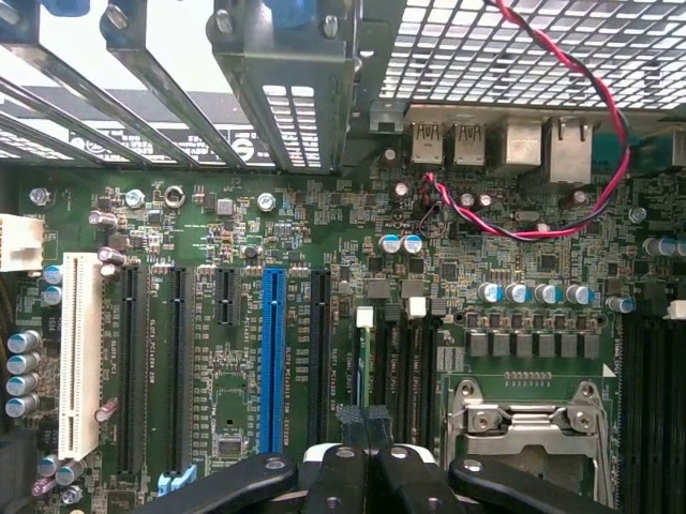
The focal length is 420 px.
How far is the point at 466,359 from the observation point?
0.637 feet

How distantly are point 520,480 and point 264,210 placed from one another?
144mm

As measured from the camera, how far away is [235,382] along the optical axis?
19.1 centimetres

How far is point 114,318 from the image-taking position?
0.189m

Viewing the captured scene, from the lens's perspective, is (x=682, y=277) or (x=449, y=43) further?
(x=682, y=277)

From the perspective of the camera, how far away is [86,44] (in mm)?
85

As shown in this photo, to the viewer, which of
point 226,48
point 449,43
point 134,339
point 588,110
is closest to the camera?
point 226,48

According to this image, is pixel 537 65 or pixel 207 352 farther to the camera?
pixel 207 352

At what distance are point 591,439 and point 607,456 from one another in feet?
0.057

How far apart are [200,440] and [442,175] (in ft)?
0.535

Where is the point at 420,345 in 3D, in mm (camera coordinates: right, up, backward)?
(35, -38, -190)

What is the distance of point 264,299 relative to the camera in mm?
184

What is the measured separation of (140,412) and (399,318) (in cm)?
12.1

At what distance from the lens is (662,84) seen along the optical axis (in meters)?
0.137

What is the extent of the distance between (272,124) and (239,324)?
10.0 centimetres

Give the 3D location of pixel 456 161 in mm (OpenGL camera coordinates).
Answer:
(49, 43, -179)

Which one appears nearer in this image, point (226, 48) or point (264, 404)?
point (226, 48)

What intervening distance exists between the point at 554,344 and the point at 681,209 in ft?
0.294

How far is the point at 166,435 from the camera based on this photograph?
18.8cm

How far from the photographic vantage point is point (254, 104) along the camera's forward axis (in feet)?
0.351

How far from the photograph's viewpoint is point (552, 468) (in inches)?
7.56

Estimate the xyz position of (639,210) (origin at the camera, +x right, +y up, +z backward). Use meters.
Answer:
(0.139, 0.024, -0.195)

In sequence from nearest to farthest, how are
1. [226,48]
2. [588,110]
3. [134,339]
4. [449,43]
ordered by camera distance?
[226,48] → [449,43] → [588,110] → [134,339]
